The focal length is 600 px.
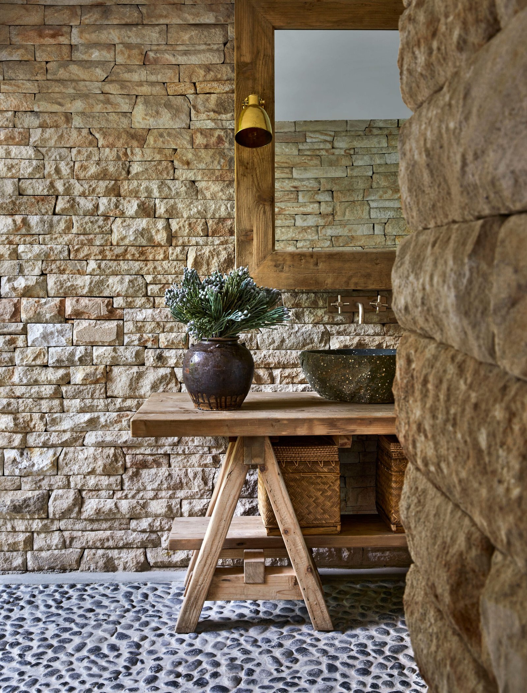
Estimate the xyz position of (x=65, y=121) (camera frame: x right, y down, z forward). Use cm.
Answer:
(-79, -90, 239)

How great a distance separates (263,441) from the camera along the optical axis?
1945 millimetres

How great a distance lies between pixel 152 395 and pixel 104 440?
0.32 metres

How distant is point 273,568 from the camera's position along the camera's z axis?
6.97ft

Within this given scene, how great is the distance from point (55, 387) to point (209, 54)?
147 cm

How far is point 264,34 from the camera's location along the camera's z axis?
2.31 meters

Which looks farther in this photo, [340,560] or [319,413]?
[340,560]

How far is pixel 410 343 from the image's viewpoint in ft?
3.10

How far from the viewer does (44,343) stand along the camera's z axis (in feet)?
7.98

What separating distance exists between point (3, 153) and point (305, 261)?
1287 millimetres

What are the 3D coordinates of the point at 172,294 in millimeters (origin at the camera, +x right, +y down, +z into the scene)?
(-304, -173, 1993)

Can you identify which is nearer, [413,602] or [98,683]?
[413,602]

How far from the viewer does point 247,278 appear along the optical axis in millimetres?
2008

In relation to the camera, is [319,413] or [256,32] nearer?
[319,413]

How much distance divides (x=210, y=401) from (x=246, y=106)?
115 cm

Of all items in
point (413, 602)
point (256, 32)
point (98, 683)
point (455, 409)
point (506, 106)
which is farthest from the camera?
point (256, 32)

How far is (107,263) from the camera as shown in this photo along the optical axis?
2426 mm

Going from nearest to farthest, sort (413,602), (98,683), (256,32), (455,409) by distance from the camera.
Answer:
(455,409) < (413,602) < (98,683) < (256,32)

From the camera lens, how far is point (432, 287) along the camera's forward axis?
0.79 m

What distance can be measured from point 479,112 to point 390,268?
1736 millimetres

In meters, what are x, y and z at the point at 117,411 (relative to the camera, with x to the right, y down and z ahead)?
(-0.60, 0.27, 2.44)

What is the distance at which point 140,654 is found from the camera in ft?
6.07

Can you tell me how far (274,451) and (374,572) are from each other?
855 mm
